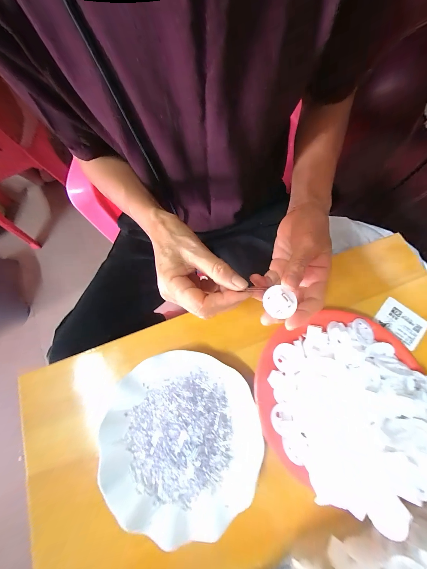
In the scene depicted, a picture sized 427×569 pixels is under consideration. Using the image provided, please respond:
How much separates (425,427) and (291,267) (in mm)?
196

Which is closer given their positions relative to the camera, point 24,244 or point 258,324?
point 258,324

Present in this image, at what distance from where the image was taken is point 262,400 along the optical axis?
0.775 feet

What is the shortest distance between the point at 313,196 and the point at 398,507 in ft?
1.053

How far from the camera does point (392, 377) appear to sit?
21.6 cm

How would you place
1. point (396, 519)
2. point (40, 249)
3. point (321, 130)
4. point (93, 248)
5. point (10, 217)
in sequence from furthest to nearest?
1. point (93, 248)
2. point (40, 249)
3. point (10, 217)
4. point (321, 130)
5. point (396, 519)

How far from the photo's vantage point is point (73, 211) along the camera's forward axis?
1133 mm

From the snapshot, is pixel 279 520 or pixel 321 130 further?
pixel 321 130

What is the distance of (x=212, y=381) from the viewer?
0.821ft

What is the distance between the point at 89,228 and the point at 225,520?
1387mm

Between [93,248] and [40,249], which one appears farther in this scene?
[93,248]

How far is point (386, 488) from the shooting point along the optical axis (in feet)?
0.625

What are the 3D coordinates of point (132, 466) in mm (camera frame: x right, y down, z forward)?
(-92, 209, 230)

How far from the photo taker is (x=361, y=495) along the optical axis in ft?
0.638

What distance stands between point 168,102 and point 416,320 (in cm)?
39.8

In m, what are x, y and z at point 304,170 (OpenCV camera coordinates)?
(0.123, -0.155, 0.272)

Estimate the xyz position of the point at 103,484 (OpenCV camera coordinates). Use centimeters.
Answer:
(-12.0, 21.9, 21.9)

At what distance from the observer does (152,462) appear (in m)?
0.227

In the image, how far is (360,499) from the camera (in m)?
0.194

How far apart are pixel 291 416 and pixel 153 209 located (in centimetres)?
29.0

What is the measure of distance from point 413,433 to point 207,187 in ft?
1.182

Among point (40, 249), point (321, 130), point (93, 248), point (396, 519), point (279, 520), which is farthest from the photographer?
point (93, 248)

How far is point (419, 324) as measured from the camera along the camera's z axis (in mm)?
272
